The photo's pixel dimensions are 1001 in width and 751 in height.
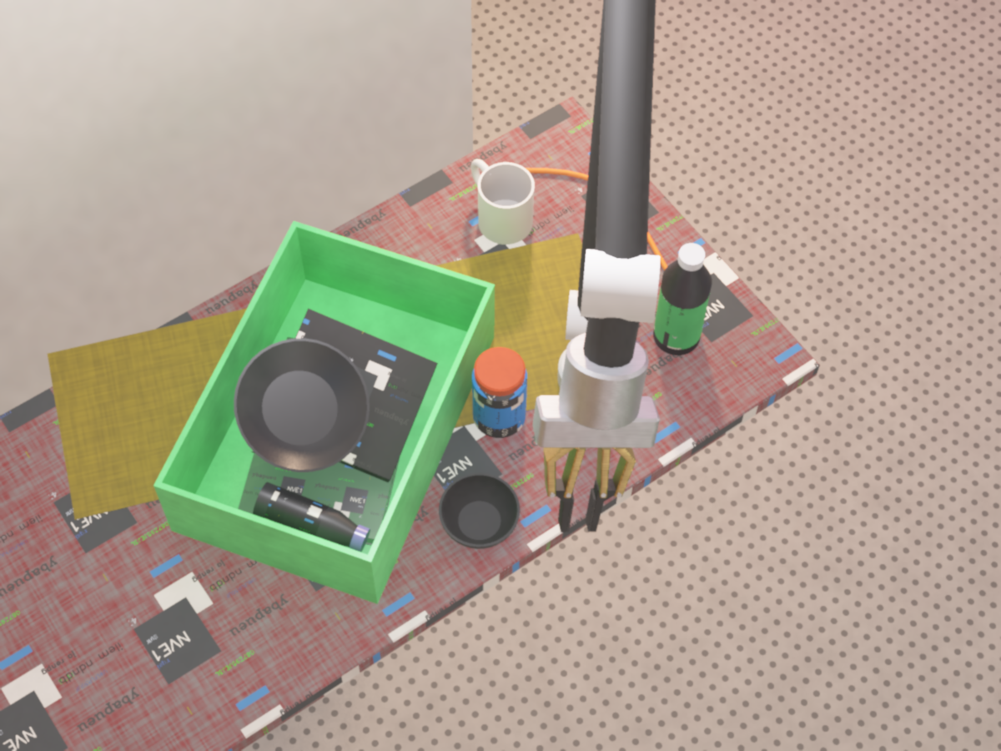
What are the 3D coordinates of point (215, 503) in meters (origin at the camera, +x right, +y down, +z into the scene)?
(-0.313, 0.141, 1.842)

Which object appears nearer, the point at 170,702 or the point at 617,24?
the point at 617,24

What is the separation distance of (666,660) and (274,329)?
104.2 centimetres

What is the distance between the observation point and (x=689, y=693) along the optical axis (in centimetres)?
274.7

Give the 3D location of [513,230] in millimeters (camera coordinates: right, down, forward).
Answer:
(16, -184, 2135)

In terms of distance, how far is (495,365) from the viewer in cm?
193.4

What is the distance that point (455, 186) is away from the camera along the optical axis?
220.5 cm

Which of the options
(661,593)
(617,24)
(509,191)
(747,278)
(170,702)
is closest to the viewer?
(617,24)

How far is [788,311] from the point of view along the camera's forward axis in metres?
3.11

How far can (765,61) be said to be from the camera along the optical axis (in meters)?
3.41

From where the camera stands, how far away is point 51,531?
1956 mm

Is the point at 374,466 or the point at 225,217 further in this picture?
the point at 225,217

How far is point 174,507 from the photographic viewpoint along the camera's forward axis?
188.7 cm

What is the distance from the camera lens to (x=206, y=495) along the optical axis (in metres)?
1.98

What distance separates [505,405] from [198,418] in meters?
0.35

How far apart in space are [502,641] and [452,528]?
0.88 meters

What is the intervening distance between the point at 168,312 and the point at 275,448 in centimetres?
72.3

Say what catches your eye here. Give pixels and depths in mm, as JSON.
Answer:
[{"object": "bottle", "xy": [682, 302], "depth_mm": 1974}, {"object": "jar", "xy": [499, 392], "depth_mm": 1921}]
